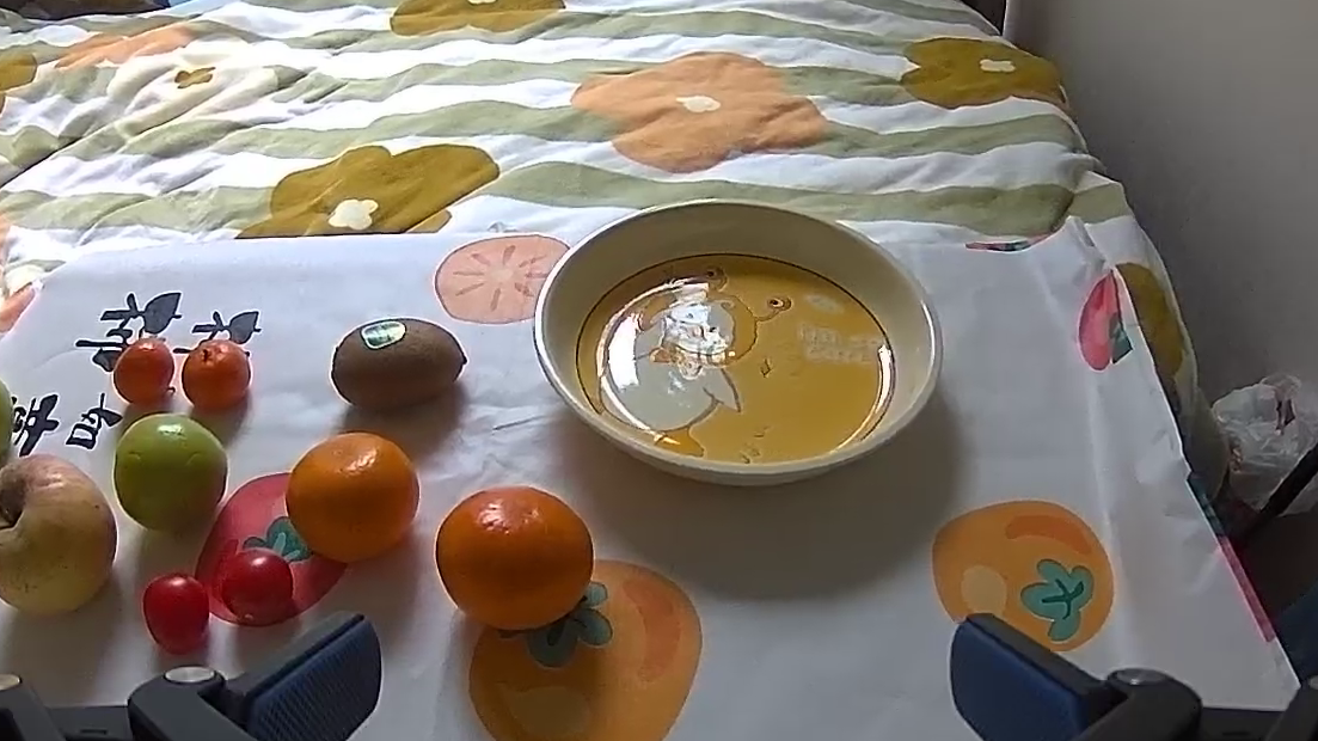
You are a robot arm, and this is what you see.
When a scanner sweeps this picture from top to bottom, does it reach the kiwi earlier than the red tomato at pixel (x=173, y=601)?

yes

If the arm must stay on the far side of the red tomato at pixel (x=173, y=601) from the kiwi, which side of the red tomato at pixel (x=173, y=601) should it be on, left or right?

left

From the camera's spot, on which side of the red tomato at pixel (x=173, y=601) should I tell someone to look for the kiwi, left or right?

right

